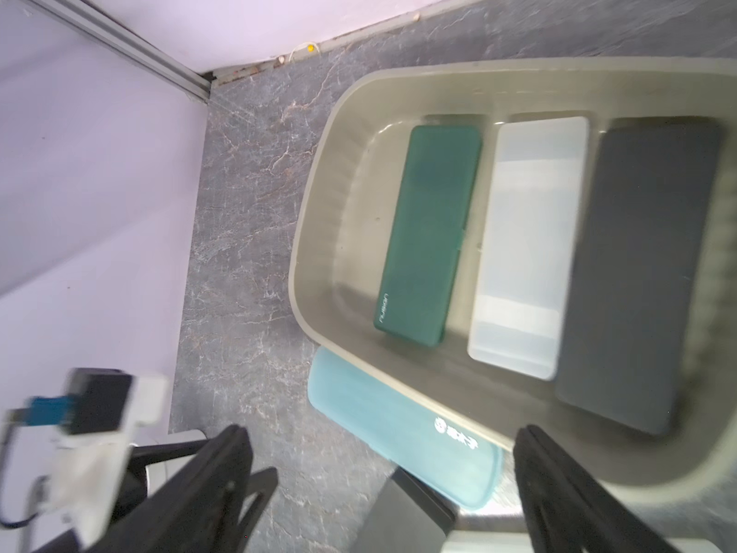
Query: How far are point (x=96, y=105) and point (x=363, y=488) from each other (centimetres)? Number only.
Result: 59.5
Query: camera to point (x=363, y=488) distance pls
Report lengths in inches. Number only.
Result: 13.5
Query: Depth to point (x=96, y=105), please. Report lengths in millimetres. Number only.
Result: 449
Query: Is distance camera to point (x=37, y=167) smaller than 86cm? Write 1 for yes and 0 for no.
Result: 1
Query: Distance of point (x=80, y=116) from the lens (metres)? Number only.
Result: 0.438
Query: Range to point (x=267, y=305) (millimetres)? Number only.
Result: 431
